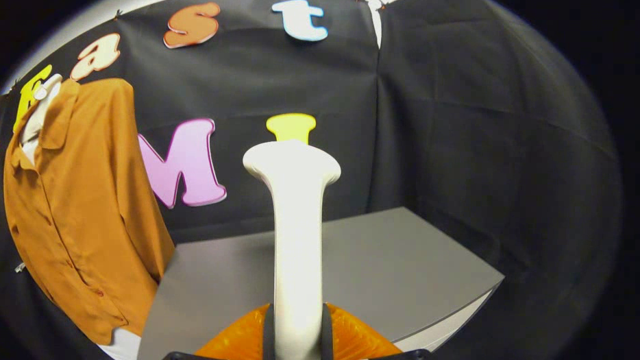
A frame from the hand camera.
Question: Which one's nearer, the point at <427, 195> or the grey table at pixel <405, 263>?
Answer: grey table at pixel <405, 263>

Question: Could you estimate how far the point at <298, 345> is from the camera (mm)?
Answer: 89

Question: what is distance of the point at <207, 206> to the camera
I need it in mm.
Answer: 694

